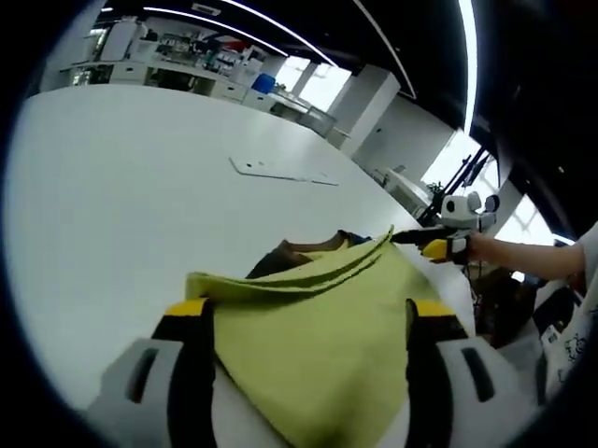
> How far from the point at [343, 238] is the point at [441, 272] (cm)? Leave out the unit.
40.9
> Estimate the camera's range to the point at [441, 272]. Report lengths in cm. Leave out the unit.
47.8
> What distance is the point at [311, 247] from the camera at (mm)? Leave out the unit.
248
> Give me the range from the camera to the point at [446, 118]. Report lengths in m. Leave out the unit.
3.506
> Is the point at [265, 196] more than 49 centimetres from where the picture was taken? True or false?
false
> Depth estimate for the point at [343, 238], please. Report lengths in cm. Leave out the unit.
30.4
